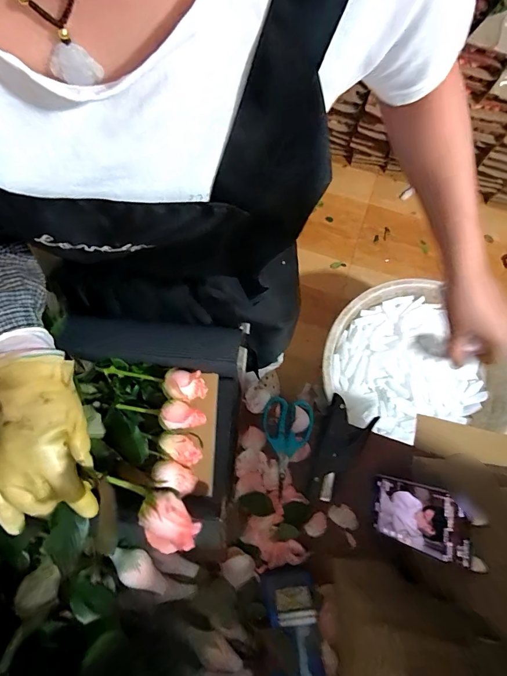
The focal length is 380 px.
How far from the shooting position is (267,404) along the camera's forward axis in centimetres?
58.2

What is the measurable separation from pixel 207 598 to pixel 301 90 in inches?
22.24

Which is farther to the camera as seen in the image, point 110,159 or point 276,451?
point 276,451

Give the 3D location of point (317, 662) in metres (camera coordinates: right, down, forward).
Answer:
(0.082, 0.415, 0.482)

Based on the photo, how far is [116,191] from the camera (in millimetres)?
234

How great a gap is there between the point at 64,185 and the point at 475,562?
49.9 centimetres

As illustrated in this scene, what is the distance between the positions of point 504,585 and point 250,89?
1.513ft

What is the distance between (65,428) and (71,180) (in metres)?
0.227

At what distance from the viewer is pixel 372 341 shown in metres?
1.196

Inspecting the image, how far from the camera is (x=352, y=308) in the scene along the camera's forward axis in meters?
1.135

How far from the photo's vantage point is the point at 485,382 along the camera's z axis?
1168 millimetres

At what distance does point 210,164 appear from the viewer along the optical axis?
0.732ft

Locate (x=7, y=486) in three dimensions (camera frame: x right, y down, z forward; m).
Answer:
(-0.218, 0.132, 0.334)

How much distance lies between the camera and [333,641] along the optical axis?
482 millimetres

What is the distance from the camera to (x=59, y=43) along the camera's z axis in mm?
171

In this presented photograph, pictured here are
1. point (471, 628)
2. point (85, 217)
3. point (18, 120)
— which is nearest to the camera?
point (18, 120)

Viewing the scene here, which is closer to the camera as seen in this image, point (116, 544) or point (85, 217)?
point (85, 217)

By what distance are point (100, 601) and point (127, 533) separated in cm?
7.5

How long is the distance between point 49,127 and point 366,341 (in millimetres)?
1107

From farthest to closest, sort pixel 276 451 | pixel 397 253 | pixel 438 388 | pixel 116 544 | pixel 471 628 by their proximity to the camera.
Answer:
1. pixel 397 253
2. pixel 438 388
3. pixel 276 451
4. pixel 116 544
5. pixel 471 628

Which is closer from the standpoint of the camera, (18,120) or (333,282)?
(18,120)

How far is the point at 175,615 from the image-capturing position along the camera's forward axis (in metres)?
0.467

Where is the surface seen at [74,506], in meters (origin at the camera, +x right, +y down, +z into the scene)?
(-0.166, 0.156, 0.349)
